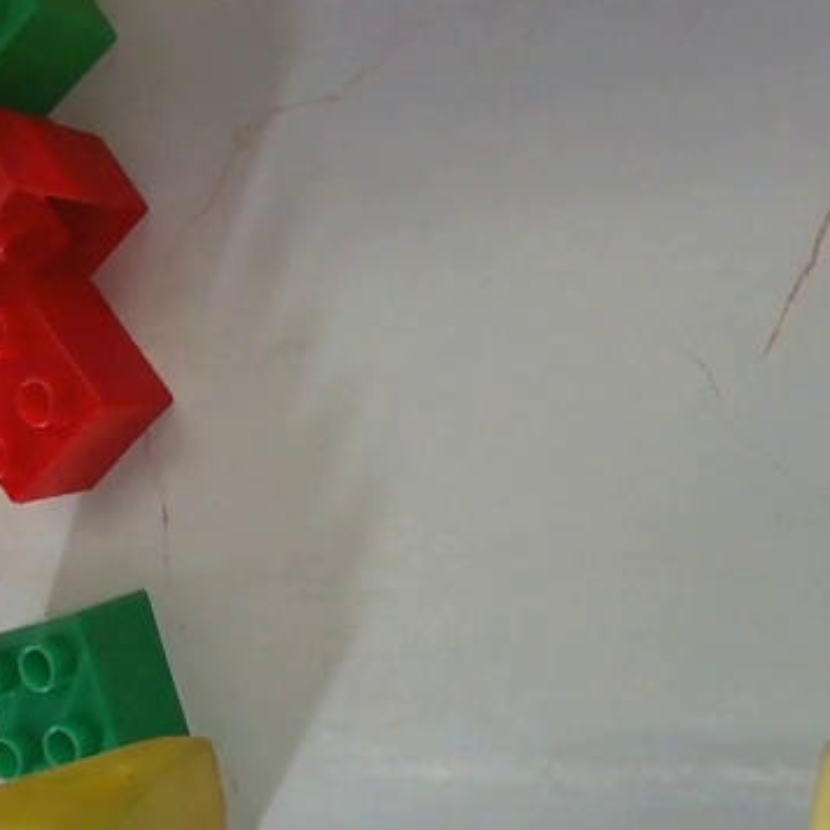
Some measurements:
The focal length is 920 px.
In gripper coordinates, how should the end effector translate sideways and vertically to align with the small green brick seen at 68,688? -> Go 86 millimetres to the left and 47 millimetres down.
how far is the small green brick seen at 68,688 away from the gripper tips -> I estimate 119 millimetres.
